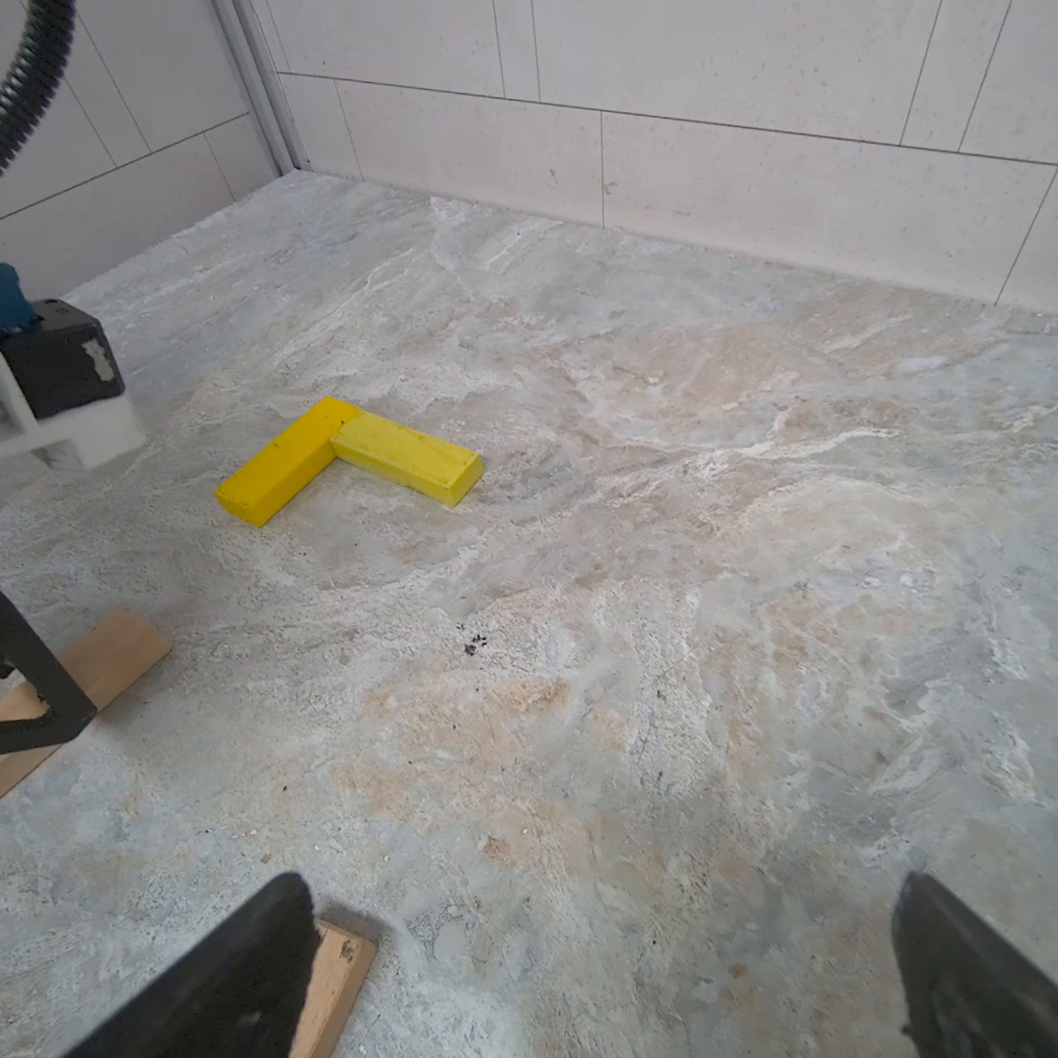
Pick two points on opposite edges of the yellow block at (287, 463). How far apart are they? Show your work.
True size ~ 9.0 cm
Opposite edges: (232, 513), (352, 406)
Size in pixels = sqrt((352 - 232)**2 + (513 - 406)**2) = 161 px
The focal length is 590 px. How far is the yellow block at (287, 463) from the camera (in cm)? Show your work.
Distance from the camera = focal length * true size / size in pixels = 590 * 9.0 / 161 = 33.0 cm
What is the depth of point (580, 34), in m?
0.453
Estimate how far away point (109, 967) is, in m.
0.208
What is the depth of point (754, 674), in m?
0.259
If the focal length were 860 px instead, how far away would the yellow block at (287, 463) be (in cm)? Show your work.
Distance from the camera = focal length * true size / size in pixels = 860 * 9.0 / 161 = 48.1 cm
